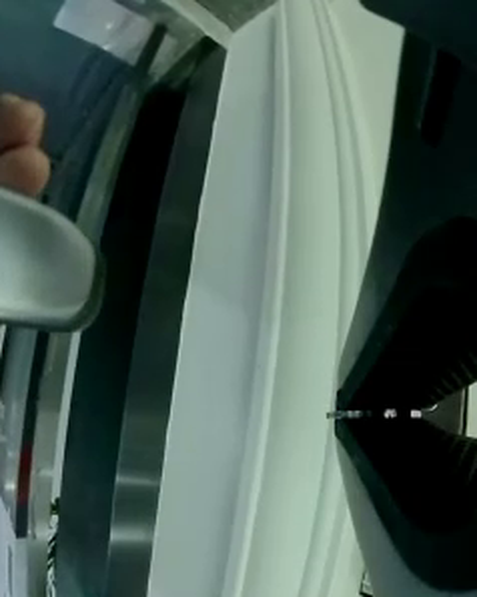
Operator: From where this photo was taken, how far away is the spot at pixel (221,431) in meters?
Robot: 0.361 metres or so.
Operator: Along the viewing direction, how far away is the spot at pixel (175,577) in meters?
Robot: That's 0.300 metres.
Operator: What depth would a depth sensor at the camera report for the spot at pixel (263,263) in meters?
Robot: Roughly 0.423 metres from the viewpoint.
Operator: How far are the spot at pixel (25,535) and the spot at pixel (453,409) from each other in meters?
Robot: Straight line: 0.549 metres.
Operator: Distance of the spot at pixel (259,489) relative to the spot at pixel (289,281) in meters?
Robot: Straight line: 0.228 metres.
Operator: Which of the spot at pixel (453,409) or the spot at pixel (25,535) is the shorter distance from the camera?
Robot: That would be the spot at pixel (453,409).
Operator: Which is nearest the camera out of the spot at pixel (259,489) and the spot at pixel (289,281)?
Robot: Going with the spot at pixel (259,489).
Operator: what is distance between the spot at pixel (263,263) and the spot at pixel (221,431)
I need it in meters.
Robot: Best guess: 0.228 metres.
